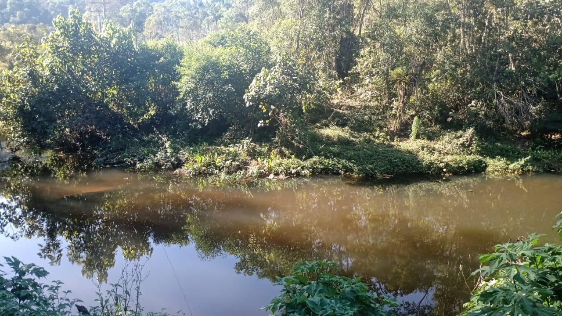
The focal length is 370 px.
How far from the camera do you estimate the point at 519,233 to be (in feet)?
21.8

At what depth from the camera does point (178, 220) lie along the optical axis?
7.71 metres

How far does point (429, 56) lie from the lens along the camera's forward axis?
1402cm

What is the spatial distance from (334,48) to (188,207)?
1133cm

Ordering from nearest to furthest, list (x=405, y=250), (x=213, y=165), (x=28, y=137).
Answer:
(x=405, y=250) → (x=213, y=165) → (x=28, y=137)

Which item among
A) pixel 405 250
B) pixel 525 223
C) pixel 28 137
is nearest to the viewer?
pixel 405 250

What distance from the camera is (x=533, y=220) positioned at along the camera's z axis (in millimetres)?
7277

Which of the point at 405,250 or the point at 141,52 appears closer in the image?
the point at 405,250

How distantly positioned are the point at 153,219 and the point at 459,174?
8.86 m

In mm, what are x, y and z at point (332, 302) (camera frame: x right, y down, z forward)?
(374, 1046, 2648)

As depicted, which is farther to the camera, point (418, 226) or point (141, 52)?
point (141, 52)

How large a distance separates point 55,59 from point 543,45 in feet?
57.6

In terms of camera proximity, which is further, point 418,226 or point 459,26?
point 459,26

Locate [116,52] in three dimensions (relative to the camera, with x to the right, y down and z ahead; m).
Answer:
(-6.61, -4.22, 14.63)

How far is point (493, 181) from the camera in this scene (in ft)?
34.0

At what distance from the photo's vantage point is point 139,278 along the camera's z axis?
5.22 meters

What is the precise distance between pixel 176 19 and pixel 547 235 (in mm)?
44153

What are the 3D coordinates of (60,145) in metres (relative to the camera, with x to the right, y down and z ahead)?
(-9.17, -0.52, 15.20)

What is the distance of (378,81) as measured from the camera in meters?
14.8

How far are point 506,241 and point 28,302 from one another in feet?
21.7

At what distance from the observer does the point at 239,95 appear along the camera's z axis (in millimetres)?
13641

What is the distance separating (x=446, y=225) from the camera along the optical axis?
714 centimetres

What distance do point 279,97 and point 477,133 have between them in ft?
23.7
